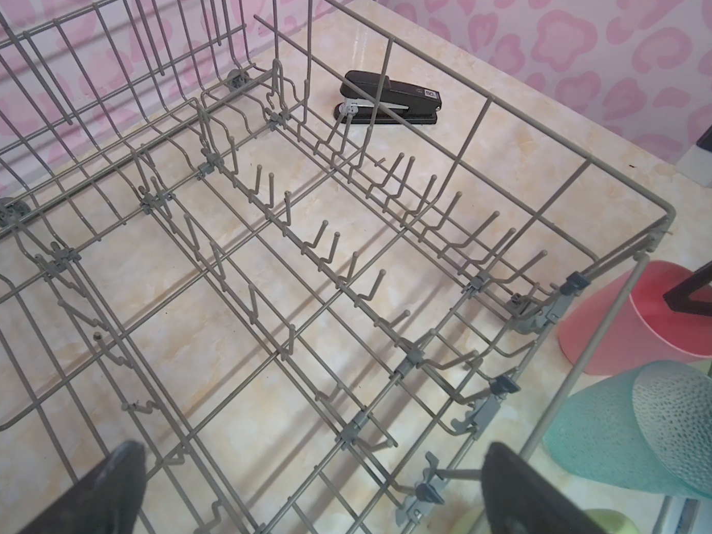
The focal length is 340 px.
checking depth order, the spot at pixel (669,196) or the spot at pixel (419,316) nearer the camera? Tell me briefly.
Answer: Going with the spot at pixel (419,316).
Camera distance of the spot at pixel (19,281)? Tell me briefly.
Answer: Maybe 323 mm.
How far away from the viewer does the spot at pixel (516,323) sit? Tell me briefly.
Answer: Approximately 364 mm.
